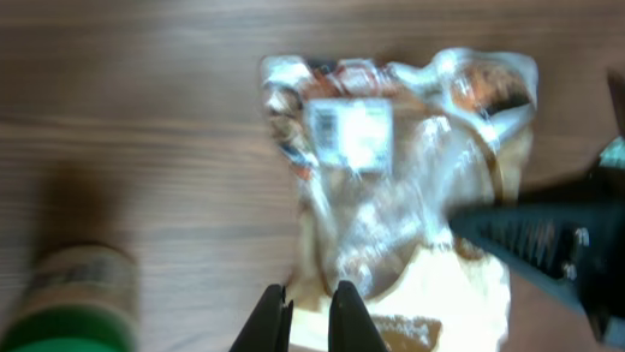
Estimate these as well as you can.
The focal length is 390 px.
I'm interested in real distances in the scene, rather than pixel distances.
| the point at <412, 147> / the point at <552, 126> distance | 15.7 centimeters |
| the point at <83, 47> depth (from camera) | 20.1 centimeters |
| depth reading for the point at <412, 147> | 26.4 centimeters |
| depth at the point at <552, 126> | 33.9 centimeters |
